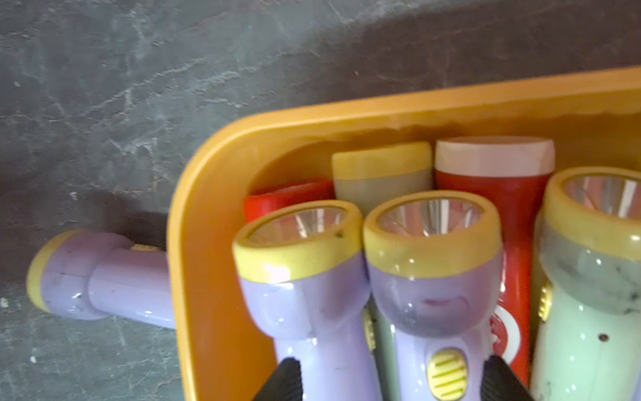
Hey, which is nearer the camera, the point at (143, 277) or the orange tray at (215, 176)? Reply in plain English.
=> Between the orange tray at (215, 176) and the point at (143, 277), the nearer to the camera turns out to be the orange tray at (215, 176).
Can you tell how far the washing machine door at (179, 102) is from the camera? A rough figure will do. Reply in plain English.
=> I don't see any washing machine door in this image.
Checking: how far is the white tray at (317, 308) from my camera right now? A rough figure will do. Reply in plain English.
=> This photo doesn't show any white tray.
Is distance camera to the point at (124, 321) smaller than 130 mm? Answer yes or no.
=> No.
